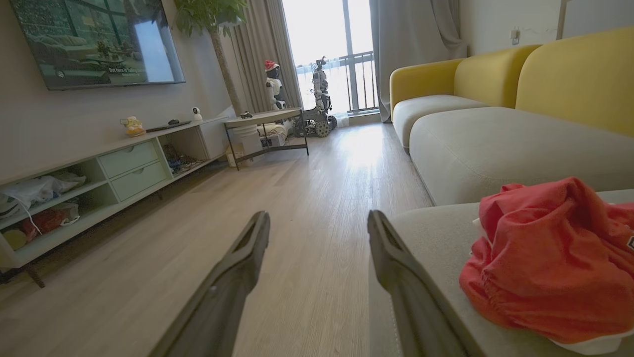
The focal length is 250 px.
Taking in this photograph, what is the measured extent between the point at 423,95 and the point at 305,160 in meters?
1.43

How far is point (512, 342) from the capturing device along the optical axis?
238 millimetres

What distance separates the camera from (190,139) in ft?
7.12

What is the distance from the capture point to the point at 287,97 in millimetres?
3637

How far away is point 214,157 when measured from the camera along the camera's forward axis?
2.25 m

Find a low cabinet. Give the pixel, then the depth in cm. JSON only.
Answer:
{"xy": [97, 173], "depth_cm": 140.5}

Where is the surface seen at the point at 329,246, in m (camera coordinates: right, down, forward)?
(0.054, 0.283, 1.036)

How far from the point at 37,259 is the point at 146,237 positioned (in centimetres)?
64.4

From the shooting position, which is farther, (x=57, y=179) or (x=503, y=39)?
(x=503, y=39)

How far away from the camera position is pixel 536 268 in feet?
0.68

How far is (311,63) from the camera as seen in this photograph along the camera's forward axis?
140.60 inches

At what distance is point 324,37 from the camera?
351.7cm

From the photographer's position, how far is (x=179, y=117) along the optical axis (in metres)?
2.36

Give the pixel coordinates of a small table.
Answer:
(262, 124)

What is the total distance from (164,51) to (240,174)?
1.33 m

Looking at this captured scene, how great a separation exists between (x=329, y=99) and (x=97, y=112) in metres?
2.44

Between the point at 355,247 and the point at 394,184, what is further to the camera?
the point at 394,184

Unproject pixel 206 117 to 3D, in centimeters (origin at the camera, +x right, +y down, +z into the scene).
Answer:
(-120.8, -66.4, 270.5)

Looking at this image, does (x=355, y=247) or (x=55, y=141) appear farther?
(x=55, y=141)
